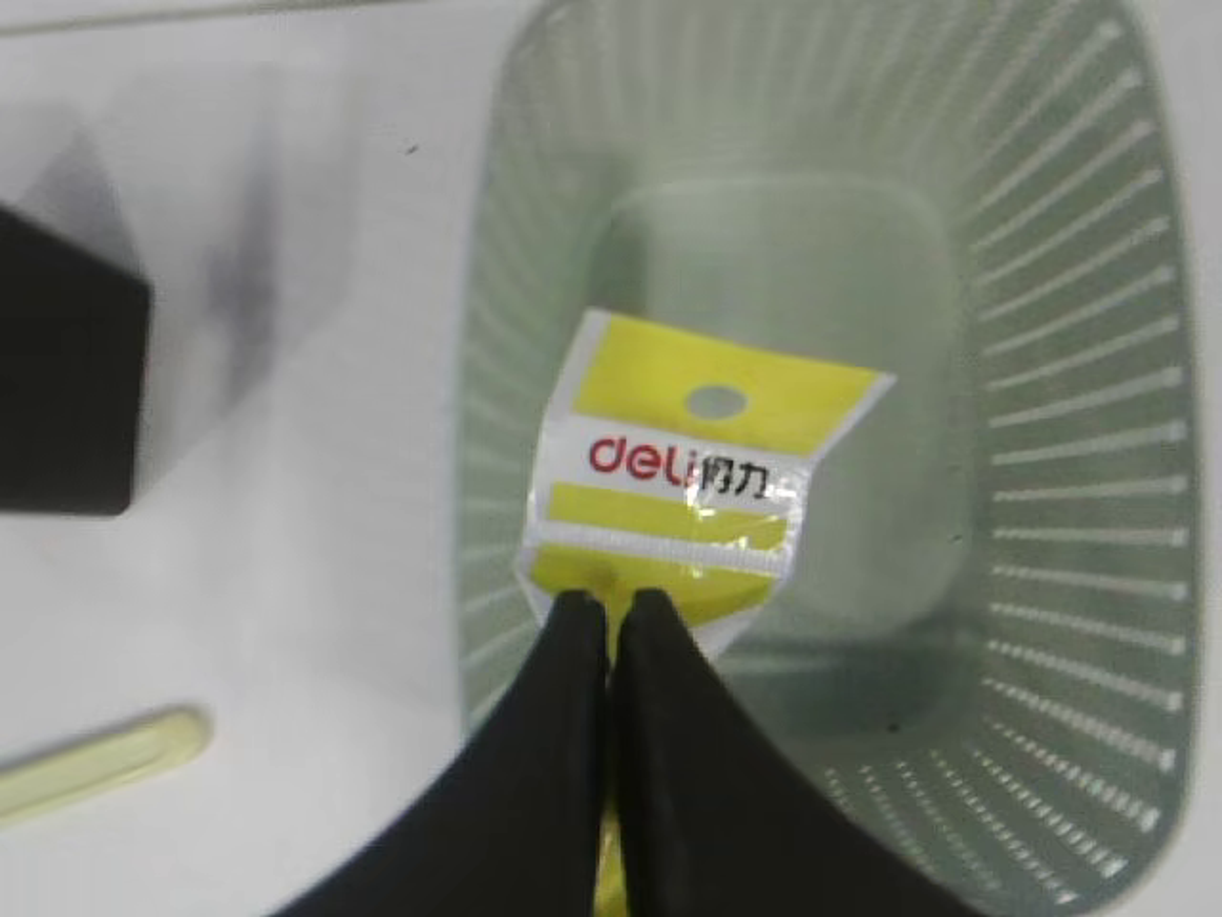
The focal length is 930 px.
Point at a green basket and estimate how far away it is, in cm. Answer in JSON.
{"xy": [1070, 575], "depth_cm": 23.5}
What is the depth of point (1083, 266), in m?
0.231
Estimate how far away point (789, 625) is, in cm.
27.9
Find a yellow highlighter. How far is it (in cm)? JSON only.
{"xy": [96, 763], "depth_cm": 27.9}
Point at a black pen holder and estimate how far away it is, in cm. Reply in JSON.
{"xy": [58, 383], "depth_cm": 25.8}
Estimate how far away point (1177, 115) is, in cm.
29.2
